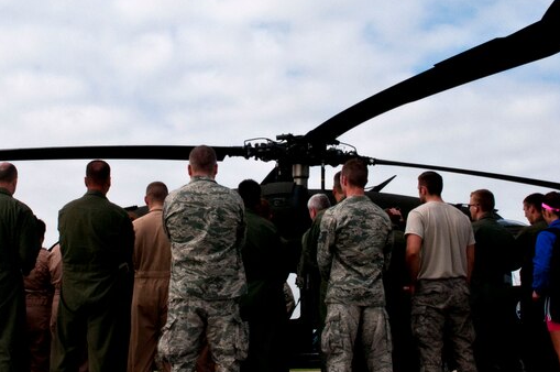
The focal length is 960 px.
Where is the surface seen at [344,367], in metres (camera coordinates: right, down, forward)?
(0.40, 1.11, 6.03)

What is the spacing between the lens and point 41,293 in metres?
7.25

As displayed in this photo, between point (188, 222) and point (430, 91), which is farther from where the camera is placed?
point (430, 91)

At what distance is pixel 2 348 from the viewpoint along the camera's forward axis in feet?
20.5

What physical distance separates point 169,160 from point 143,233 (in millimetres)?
2576

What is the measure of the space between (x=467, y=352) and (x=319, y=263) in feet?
4.24

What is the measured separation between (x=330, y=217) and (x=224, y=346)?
1.07 metres

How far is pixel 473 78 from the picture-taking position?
6664 mm

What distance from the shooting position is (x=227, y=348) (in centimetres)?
584

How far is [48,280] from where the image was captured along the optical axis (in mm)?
7289

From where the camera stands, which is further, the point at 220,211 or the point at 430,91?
the point at 430,91

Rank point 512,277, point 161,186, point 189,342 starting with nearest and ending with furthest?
point 189,342 → point 161,186 → point 512,277

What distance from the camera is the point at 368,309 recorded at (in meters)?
6.18

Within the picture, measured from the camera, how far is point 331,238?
6.17m

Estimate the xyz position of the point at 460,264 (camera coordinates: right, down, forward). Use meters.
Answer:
(1.22, 0.53, 6.66)

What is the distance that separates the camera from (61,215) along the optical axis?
6354 millimetres

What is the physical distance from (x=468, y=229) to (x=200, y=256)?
2010mm

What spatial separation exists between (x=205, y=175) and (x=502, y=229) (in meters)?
2.56

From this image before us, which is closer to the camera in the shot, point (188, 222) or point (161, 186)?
point (188, 222)

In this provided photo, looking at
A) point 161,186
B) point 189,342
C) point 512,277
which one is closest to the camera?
point 189,342

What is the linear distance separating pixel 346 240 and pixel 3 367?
2.36m

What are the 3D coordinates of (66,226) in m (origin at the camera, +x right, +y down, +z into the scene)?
(-1.42, 0.27, 6.31)

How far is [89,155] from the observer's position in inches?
345
